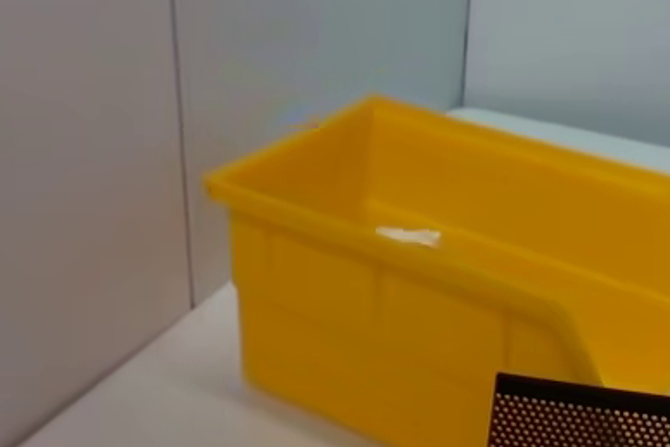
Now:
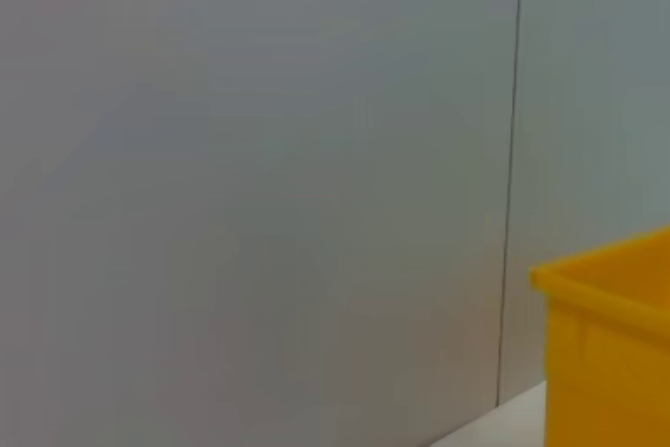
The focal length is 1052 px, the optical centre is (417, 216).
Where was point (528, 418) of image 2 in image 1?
[226, 319]
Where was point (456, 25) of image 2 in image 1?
out of view
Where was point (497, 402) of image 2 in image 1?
[192, 303]
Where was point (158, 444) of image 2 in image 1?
out of view
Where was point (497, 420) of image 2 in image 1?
[191, 324]
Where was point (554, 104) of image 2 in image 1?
out of view
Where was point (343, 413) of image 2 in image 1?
out of view
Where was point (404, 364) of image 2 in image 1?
[68, 291]
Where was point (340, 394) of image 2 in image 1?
out of view
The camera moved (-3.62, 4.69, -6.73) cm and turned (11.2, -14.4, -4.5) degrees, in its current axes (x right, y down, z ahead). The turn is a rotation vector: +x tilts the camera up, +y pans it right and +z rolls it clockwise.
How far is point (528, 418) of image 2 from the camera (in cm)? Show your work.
In image 1: (226, 319)
Lens distortion: small
Without the rotation = (226, 319) rotated by (-11.2, 14.4, 4.5) degrees = (475, 526)
Parallax in y = 526 - 418 = 108 px
Pixels from centre = 526 - 216 = 310 px
Depth = (focal length * move down - pixels from centre * move ahead) / parallax = (1052 * 4.69 - 310 * (-6.73)) / 108 = (4933.88 - (-2086.3)) / 108 = 7020.18 / 108 = 65.0 cm
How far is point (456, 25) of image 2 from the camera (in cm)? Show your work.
In image 1: out of view, so can't triangulate
Depth by eye ≈ 56.5 cm
